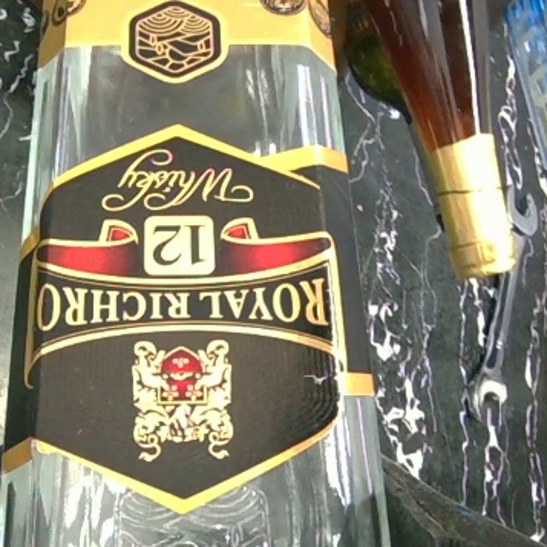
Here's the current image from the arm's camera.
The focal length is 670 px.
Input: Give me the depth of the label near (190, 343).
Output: 10.7 centimeters
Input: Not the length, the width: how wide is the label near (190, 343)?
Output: 5.8 centimeters
